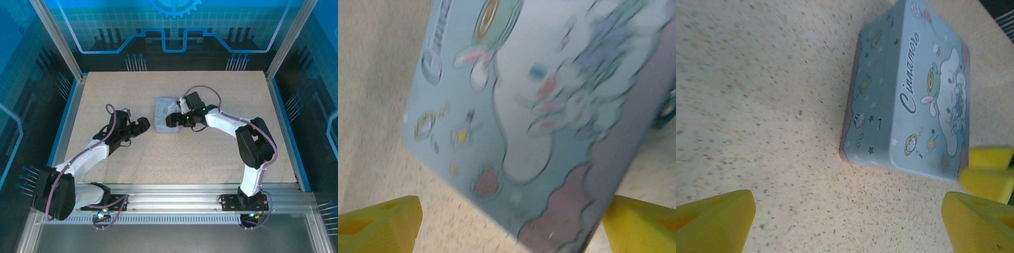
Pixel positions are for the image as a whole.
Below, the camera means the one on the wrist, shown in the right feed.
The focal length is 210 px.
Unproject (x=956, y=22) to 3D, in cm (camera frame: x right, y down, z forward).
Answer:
(23.1, -21.3, 41.8)

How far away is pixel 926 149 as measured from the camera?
18.5 cm

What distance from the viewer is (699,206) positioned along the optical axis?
0.073 m

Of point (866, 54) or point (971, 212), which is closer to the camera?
point (971, 212)

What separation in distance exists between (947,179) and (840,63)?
0.551 ft

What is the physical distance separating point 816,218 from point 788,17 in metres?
0.201

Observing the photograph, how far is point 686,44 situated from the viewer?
15.5 cm

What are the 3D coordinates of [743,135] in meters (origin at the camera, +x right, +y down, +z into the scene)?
(-0.085, 0.008, 0.170)

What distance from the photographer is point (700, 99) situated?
0.512 ft

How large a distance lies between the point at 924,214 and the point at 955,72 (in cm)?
19.6

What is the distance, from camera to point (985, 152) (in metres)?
0.237

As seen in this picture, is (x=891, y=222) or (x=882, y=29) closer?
(x=882, y=29)

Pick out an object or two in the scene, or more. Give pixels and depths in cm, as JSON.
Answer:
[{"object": "beige speckled table", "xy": [755, 105], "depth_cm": 17.8}, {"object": "pale blue tin box", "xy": [908, 105], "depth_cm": 17.8}]

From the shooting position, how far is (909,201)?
0.906ft

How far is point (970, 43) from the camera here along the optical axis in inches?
17.46

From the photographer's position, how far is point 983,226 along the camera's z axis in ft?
0.220

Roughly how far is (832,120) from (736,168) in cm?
10.1

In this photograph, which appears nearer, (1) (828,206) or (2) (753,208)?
(2) (753,208)
